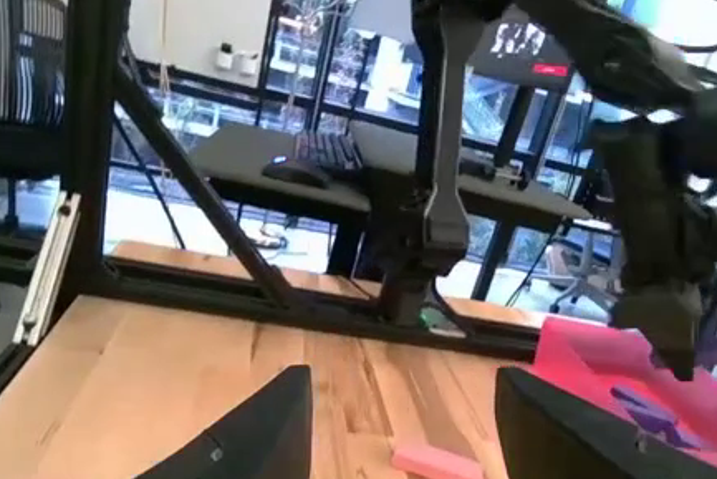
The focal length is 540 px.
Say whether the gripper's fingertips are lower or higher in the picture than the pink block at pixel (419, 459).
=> higher
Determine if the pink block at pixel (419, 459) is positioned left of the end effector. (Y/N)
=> N
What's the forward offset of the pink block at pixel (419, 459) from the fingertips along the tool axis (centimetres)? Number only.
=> 26.8
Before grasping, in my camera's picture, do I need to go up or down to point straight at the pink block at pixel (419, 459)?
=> down
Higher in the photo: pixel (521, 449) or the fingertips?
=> the fingertips
